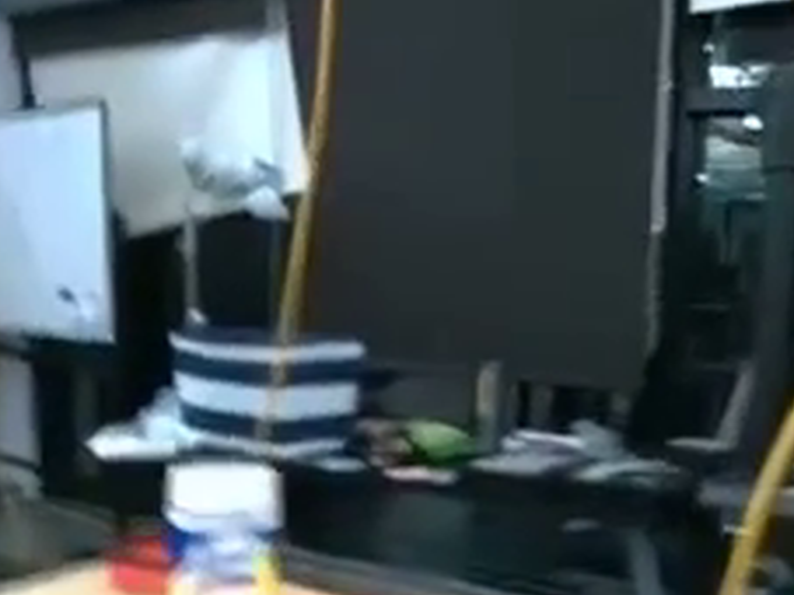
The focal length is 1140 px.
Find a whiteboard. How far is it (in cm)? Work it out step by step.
Location: (36, 176)
Edge pixels: (38, 110), (38, 334)
Span in pixels = 334 - 110 = 224 px
True span ≈ 85.2 cm
Depth = focal length * true span / span in pixels = 1140 * 85.2 / 224 = 433.6 cm
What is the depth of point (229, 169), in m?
3.571
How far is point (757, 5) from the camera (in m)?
2.667
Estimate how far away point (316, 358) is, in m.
2.858
